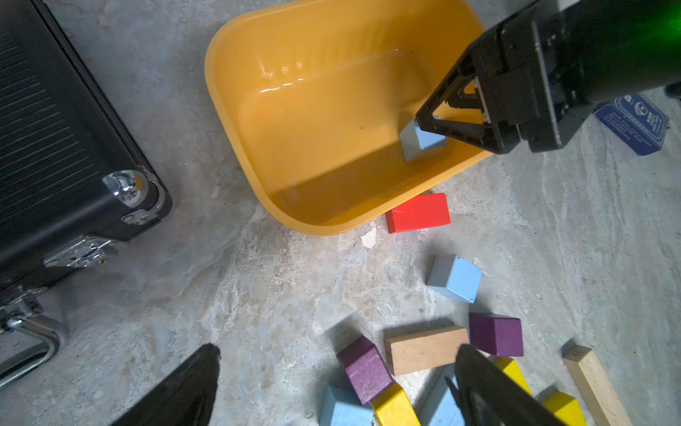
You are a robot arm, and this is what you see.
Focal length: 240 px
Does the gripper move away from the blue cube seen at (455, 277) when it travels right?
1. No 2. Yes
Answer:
1
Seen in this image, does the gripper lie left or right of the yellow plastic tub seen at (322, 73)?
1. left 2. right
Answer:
2
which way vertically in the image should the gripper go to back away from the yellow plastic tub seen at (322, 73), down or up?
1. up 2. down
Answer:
2
